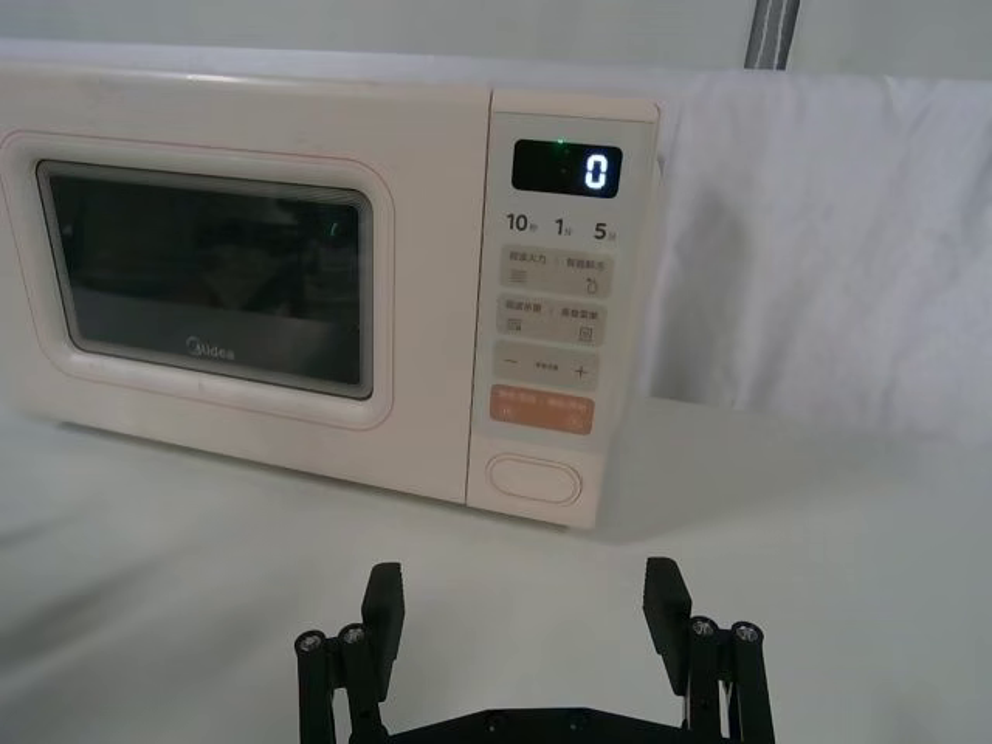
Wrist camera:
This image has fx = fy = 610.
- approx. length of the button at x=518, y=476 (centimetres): 5.6
